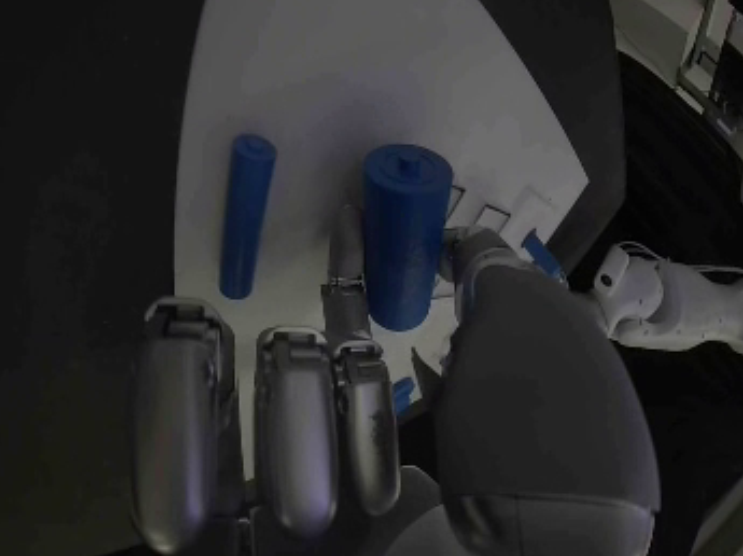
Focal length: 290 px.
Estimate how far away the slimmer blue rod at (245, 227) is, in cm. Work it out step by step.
Physical size ≈ 4.9 cm
Edge pixels: (238, 297), (255, 134)
Size in the image = √((255 − 238)² + (297 − 134)²) = 164 px
Distance from the camera = focal length × physical size ÷ size in the image = 290 × 4.9 ÷ 164 = 8.7 cm
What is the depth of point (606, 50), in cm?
16.3
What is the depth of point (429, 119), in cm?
12.3
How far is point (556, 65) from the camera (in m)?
0.145
